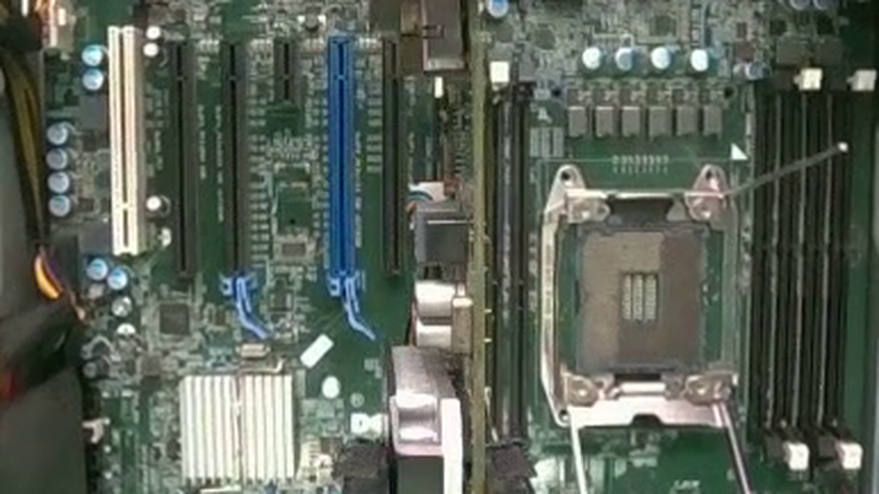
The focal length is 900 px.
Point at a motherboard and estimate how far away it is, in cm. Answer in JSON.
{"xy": [263, 190], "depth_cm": 35.4}
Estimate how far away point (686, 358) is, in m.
0.355
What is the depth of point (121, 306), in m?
0.355
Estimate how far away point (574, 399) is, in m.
0.352
